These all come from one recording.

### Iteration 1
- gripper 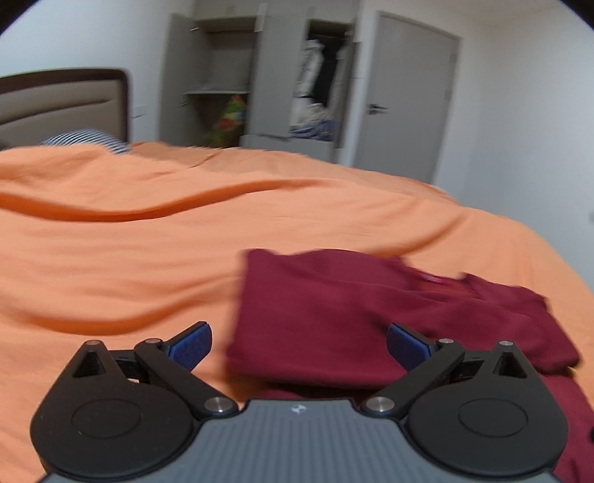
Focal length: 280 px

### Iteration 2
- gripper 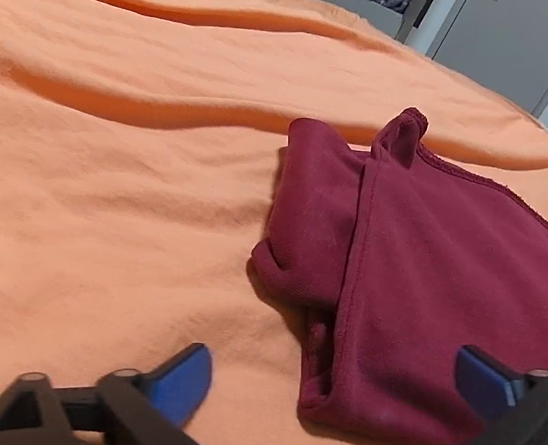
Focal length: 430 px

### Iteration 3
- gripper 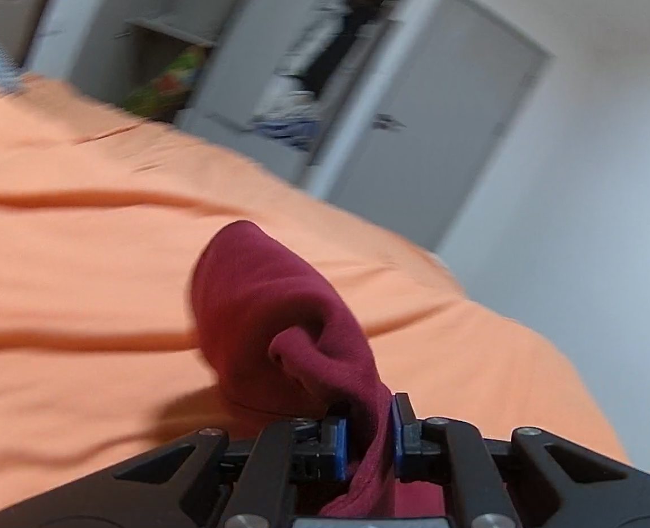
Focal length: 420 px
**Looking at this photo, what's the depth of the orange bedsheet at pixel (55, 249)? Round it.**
Close to 14 inches.

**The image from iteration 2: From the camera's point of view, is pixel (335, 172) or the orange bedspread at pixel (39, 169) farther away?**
Pixel (335, 172) is further.

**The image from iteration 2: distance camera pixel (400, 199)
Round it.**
Close to 10 inches.

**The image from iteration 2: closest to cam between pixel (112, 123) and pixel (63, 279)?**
Pixel (63, 279), it seems.

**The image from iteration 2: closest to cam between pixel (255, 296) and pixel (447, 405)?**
Pixel (447, 405), by the look of it.

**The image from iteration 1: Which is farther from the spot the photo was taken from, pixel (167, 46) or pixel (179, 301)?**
Pixel (167, 46) sits farther back.

